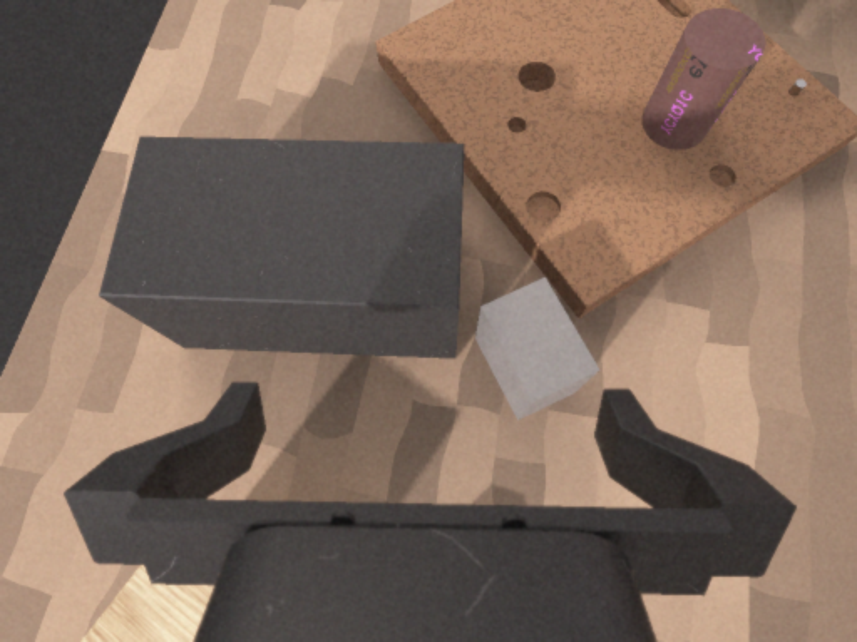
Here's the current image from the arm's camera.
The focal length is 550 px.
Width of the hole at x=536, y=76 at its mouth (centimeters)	2.0 centimetres
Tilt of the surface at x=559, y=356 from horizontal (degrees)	0 degrees
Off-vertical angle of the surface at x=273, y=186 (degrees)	90 degrees
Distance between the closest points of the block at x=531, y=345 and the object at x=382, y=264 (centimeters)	0.9 centimetres
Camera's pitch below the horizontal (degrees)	71 degrees
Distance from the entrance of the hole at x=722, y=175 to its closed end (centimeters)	0.4 centimetres
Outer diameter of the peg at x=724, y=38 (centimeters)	3.3 centimetres
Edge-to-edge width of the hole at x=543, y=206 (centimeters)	1.7 centimetres
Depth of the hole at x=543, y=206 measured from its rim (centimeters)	0.4 centimetres
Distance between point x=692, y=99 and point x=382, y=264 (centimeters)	16.2 centimetres
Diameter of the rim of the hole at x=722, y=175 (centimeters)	1.3 centimetres
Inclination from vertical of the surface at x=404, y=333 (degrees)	0 degrees
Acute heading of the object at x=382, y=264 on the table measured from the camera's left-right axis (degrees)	3 degrees
